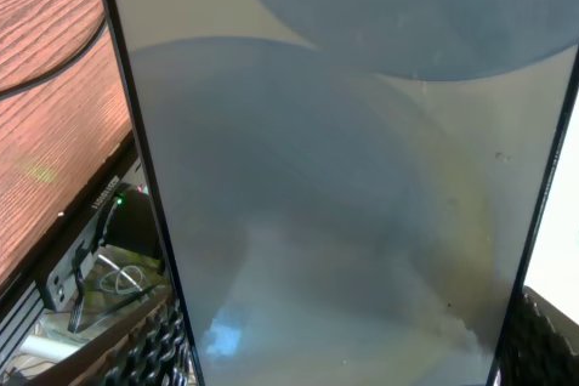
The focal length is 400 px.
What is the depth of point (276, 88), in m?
0.07
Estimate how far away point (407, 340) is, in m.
0.10
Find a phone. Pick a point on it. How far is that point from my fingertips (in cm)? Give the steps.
Where the fingertips would meet: at (327, 307), depth ~ 9.5 cm
Phone: at (352, 77), depth ~ 6.8 cm
Ahead = object depth - fingertip depth = 6.8 - 9.5 = -2.7 cm
Right of the fingertips ~ 0.5 cm
Down from the fingertips ~ -4.9 cm
Straight-line distance = sqrt(ahead**2 + right**2 + down**2) = sqrt((-2.7)**2 + 0.5**2 + (-4.9)**2) = 5.6 cm
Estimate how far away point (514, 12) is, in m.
0.06
